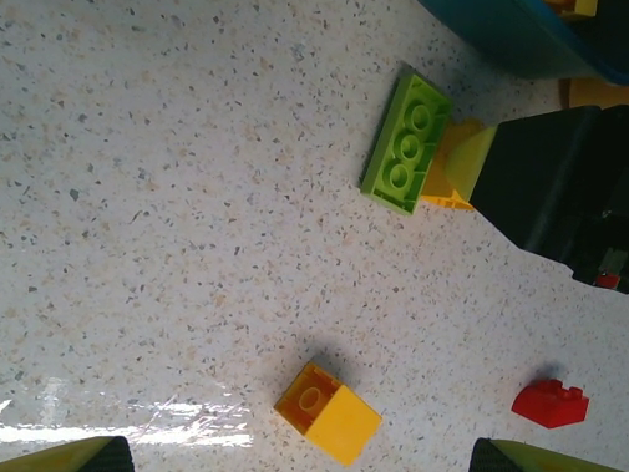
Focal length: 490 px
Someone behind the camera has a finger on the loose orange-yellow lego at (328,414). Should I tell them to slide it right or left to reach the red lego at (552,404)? right
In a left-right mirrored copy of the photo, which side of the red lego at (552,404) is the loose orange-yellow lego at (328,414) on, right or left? right
